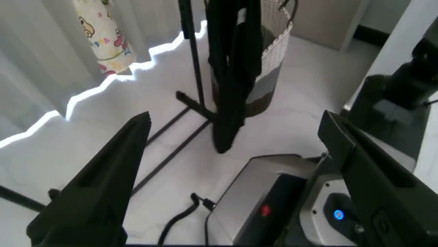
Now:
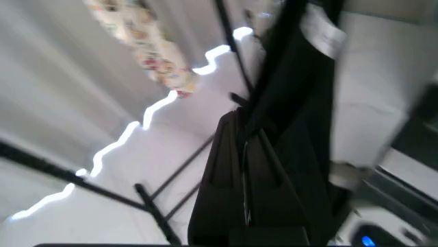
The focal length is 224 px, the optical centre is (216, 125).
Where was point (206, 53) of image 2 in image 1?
[149, 49]
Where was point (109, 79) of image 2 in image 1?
[24, 56]
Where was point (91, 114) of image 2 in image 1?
out of view
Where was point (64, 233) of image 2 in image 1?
out of view
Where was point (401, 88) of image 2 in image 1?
[328, 99]
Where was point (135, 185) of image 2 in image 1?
[50, 191]
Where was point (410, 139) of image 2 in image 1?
[361, 118]
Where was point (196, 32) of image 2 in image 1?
[143, 24]
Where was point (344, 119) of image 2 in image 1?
[285, 122]
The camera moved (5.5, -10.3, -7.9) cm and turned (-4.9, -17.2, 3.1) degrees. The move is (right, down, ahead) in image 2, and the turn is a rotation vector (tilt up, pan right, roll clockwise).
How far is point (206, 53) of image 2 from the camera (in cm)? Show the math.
Match in image 1: (149, 49)
Lens distortion: small
Corrected for the turn = (149, 49) rotated by (4.9, 17.2, -3.1) degrees = (213, 33)
Disparity in y = 33 − 53 = -20 px
Pixels from centre = 33 − 125 = -92 px
Depth = (focal length × move down − pixels from centre × move ahead) ÷ disparity = (224 × (-10.3) − (-92) × (-7.9)) ÷ (-20) = (-2307.2 − 726.8) ÷ (-20) = -3034 ÷ (-20) = 151.7 cm
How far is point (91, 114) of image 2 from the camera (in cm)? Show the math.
Match in image 1: out of view, so can't triangulate
Depth ≈ 124.1 cm
